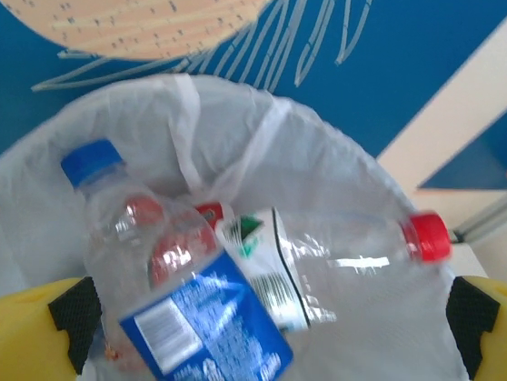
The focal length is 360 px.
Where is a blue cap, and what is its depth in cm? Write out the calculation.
Location: (94, 157)
Opposite edges: (66, 173), (113, 147)
Span in pixels = sqrt((113 - 66)^2 + (173 - 147)^2) = 54 px
Actual span: about 2.8 cm
Distance from the camera = focal length * actual span / span in pixels = 360 * 2.8 / 54 = 18.7 cm
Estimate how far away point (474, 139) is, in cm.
46.2
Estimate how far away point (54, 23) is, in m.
0.220
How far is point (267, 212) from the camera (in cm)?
23.7
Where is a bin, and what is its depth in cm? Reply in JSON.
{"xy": [201, 137], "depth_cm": 26.8}
